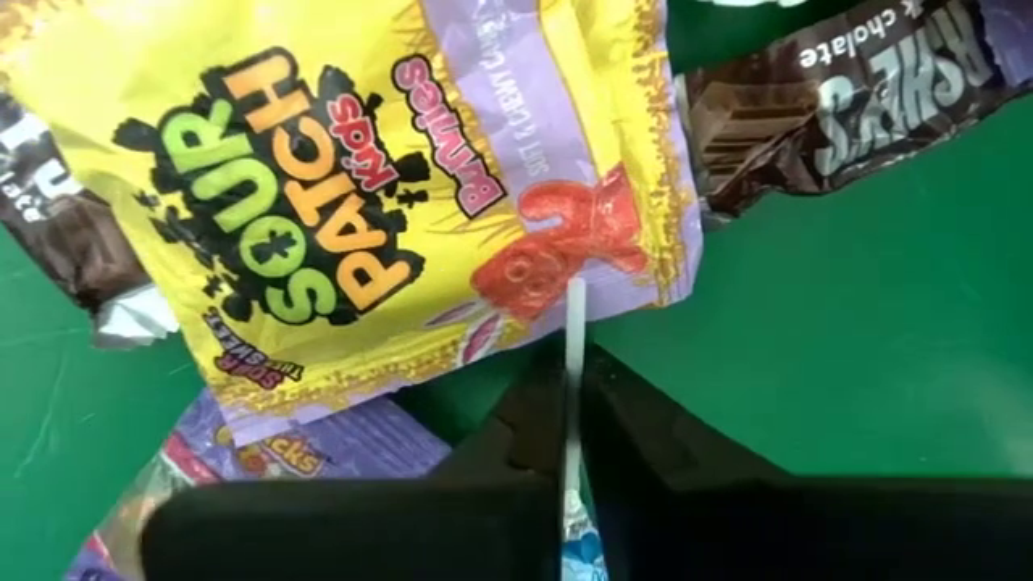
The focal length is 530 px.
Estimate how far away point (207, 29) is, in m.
0.068
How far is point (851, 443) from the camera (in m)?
0.125
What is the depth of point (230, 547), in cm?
3.6
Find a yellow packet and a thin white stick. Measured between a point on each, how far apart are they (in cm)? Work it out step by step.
Yellow packet: at (346, 154), depth: about 7.5 cm
Thin white stick: at (575, 288), depth: about 8.8 cm
Offset in the image plane: about 3.9 cm
Depth offset = 8.8 - 7.5 = 1.3 cm
Distance = sqrt(offset in the image plane^2 + depth offset^2) = sqrt(3.9^2 + 1.3^2) = 4.1 cm
